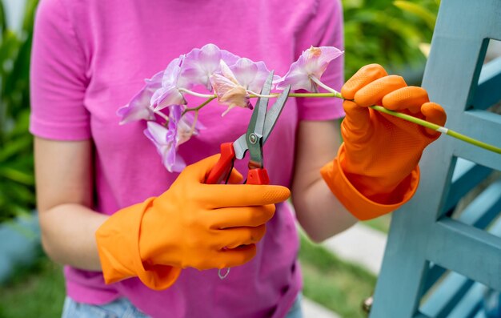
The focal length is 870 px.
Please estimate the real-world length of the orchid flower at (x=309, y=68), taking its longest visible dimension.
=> 6.2 centimetres
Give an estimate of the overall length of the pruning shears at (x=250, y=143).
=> 20.0 centimetres
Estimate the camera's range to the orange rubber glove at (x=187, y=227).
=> 86.5 centimetres
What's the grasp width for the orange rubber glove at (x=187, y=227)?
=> 9.0 centimetres
